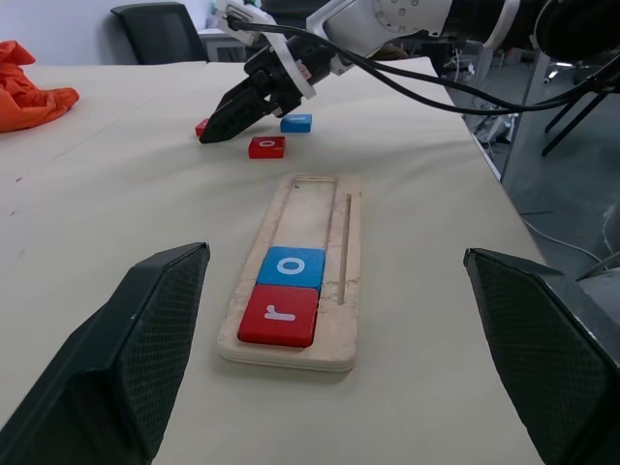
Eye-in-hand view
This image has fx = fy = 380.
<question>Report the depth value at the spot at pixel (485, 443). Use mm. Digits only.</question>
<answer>106</answer>
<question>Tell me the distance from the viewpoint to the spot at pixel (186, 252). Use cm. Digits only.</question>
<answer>9</answer>
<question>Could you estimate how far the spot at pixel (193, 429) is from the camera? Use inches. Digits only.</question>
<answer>5</answer>
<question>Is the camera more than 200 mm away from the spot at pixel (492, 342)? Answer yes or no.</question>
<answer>No.</answer>
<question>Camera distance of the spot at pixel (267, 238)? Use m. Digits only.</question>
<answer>0.21</answer>
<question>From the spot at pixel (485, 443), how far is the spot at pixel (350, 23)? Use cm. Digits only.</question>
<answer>29</answer>
